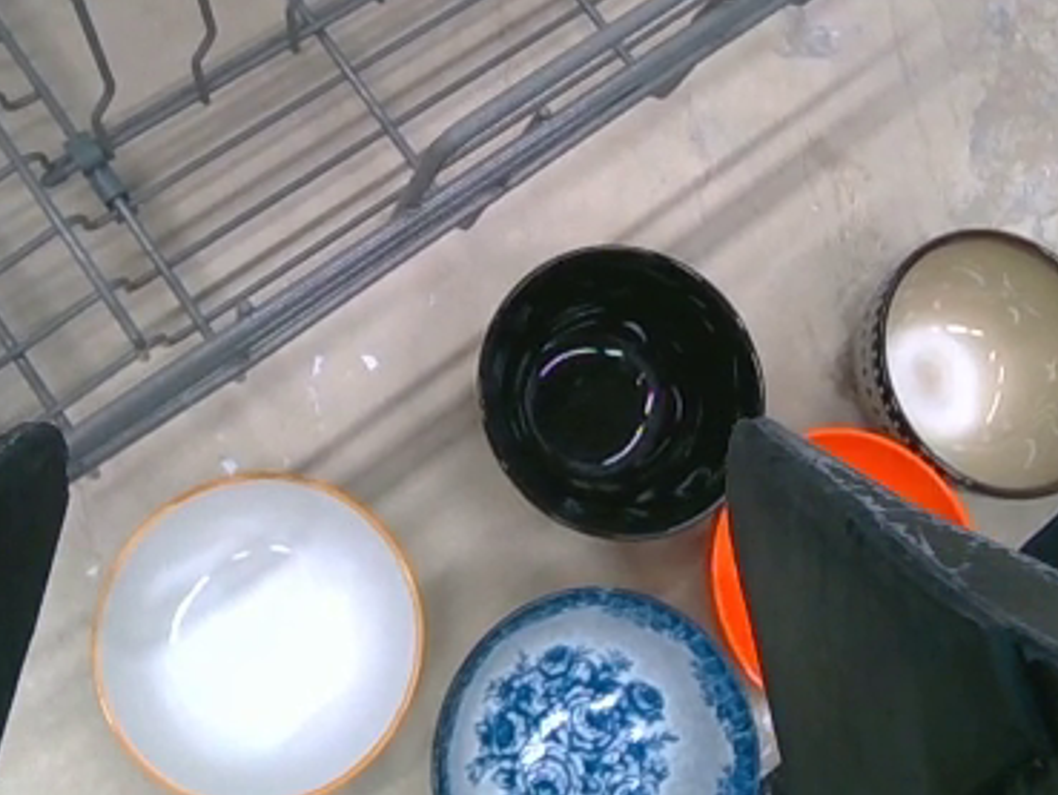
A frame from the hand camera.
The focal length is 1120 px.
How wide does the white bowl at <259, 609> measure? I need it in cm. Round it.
Around 11 centimeters

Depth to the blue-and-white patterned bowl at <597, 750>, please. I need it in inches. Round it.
Around 17 inches

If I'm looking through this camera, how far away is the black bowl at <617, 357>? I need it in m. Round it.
Around 0.47 meters

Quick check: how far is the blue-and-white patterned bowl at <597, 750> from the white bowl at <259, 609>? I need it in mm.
Around 143 millimeters

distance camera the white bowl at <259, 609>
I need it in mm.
Around 423 millimeters

